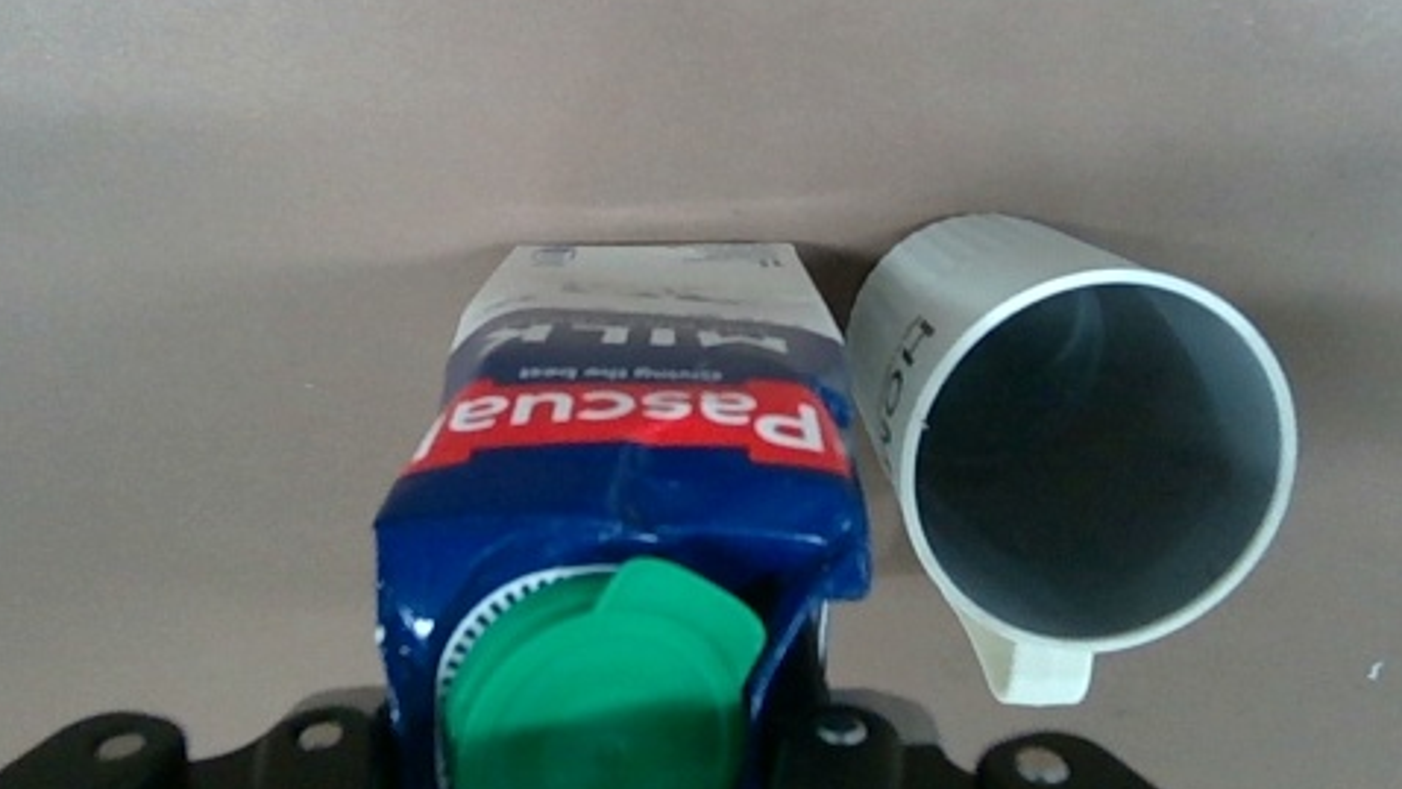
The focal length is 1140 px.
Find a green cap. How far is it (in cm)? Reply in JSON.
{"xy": [596, 720], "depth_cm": 11.1}
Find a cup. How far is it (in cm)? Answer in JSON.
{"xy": [1077, 417], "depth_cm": 30.7}
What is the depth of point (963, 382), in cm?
31.4
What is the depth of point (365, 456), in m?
0.322
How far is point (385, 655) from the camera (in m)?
0.118
